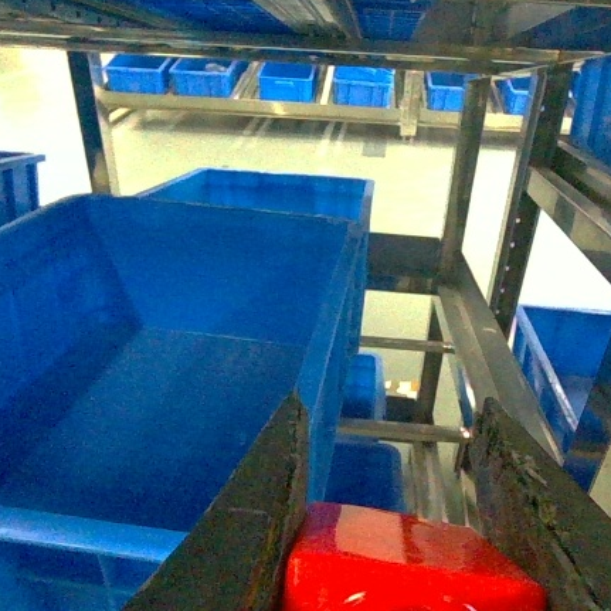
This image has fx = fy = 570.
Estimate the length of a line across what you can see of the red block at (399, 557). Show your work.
Real size ≈ 3.2 cm
Opposite edges: (289, 557), (506, 557)
Size in pixels = 506 - 289 = 217 px
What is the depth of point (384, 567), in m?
0.071
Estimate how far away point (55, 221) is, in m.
0.589
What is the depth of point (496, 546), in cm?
8.5
